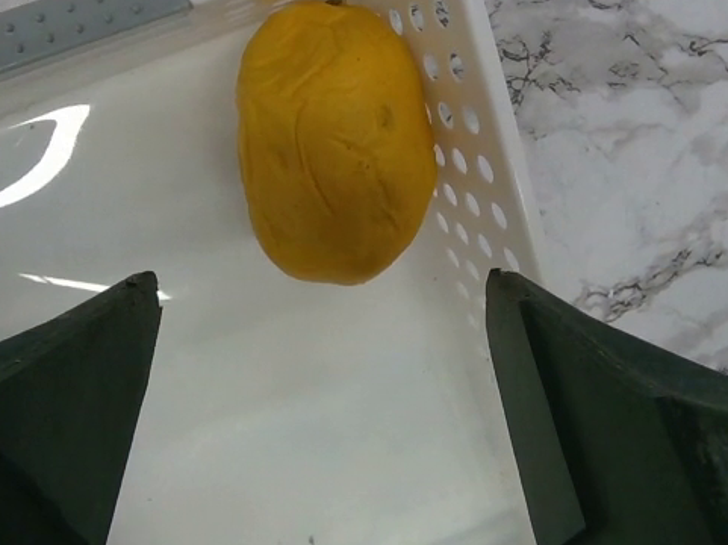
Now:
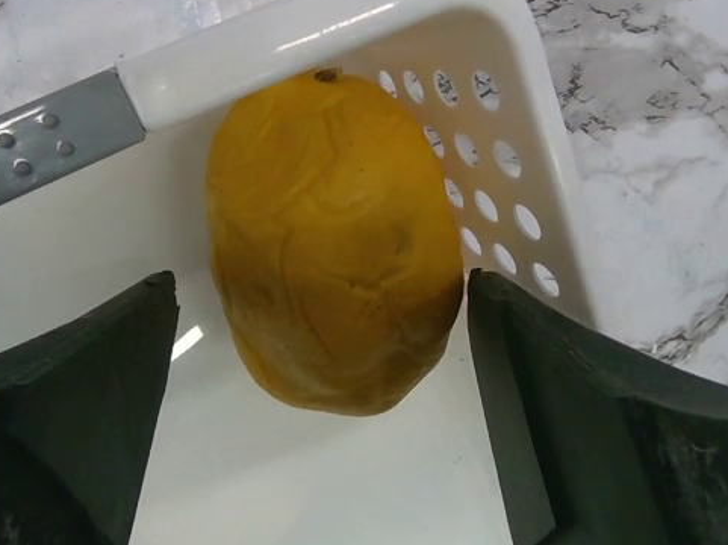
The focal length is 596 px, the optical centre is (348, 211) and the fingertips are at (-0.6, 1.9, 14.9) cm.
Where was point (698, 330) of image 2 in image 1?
[652, 282]
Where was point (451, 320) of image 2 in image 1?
[424, 204]
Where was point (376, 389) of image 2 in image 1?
[364, 246]
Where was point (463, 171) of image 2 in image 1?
[431, 90]
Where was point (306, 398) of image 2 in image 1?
[306, 259]
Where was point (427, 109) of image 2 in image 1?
[405, 39]
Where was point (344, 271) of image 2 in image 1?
[343, 136]
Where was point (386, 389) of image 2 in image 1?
[372, 249]
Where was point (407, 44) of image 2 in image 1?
out of view
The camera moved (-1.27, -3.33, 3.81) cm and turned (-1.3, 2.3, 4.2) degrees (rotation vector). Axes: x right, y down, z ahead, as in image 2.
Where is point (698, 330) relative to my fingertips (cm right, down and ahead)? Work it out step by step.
In image 1: (652, 282)
Lens distortion: small
Corrected for the turn = (652, 282) rotated by (1.3, -2.3, -4.2) degrees = (626, 246)
Shift in y = 246 − 330 = -84 px
Pixels from centre = 246 − 211 = 35 px
Depth = (focal length × move down − pixels from centre × move ahead) ÷ shift = (596 × (-3.33) − 35 × 3.81) ÷ (-84) = (-1984.68 − 133.35) ÷ (-84) = -2118.03 ÷ (-84) = 25.2 cm
Right of the camera ≈ 15.1 cm
Down from the camera ≈ 5.1 cm
Offset = (right, down, depth) − fingertips = (15.1, 5.1, 25.2) − (-0.6, 1.9, 14.9) = (15.7, 3.2, 10.3) cm
Would the fingertips close on that exact spot? no
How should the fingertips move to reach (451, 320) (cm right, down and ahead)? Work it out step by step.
In image 1: (424, 204)
Lens distortion: small
Corrected for the turn = (424, 204) rotated by (1.3, -2.3, -4.2) degrees = (399, 186)
Shift in y = 186 − 320 = -134 px
Pixels from centre = 186 − 211 = -25 px
Depth = (focal length × move down − pixels from centre × move ahead) ÷ shift = (596 × (-3.33) − (-25) × 3.81) ÷ (-134) = (-1984.68 − (-95.25)) ÷ (-134) = -1889.43 ÷ (-134) = 14.1 cm
Right of the camera = (x − centre x) × depth ÷ focal length = (451 − 348) × 14.1 ÷ 596 = 2.4 cm
Down from the camera = (y − centre y) × depth ÷ focal length = (320 − 211) × 14.1 ÷ 596 = 2.6 cm
Offset = (right, down, depth) − fingertips = (2.4, 2.6, 14.1) − (-0.6, 1.9, 14.9) = (3.0, 0.7, -0.8) cm
Would the fingertips close on that exact spot? maybe
